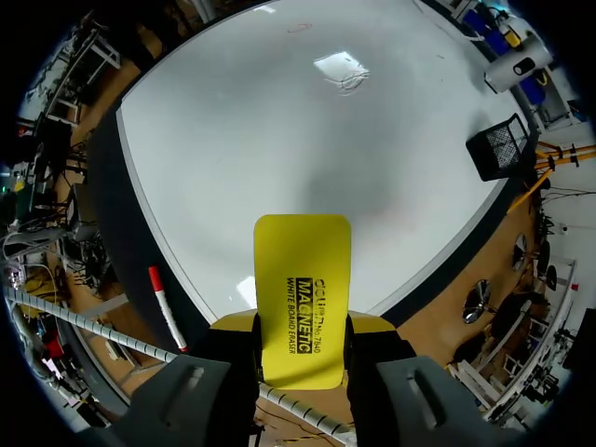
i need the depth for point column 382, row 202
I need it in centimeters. roughly 21.5 cm
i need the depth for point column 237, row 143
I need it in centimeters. roughly 21.3 cm
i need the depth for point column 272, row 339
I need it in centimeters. roughly 8.6 cm
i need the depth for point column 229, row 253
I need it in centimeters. roughly 21.9 cm
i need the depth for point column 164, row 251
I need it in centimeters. roughly 22.0 cm
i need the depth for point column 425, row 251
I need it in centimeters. roughly 21.8 cm
